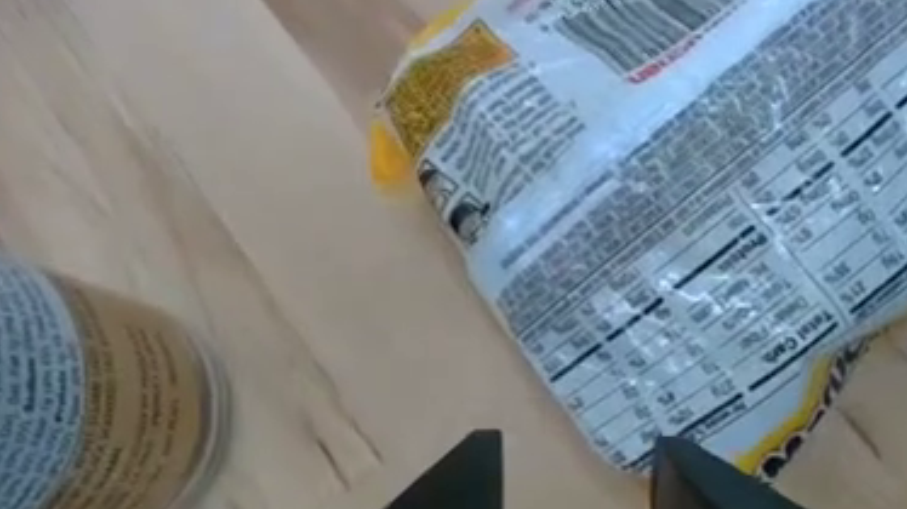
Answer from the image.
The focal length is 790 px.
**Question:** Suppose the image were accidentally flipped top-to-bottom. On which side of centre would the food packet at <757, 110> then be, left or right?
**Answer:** right

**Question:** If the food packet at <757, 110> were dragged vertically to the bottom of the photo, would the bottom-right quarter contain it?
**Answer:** yes

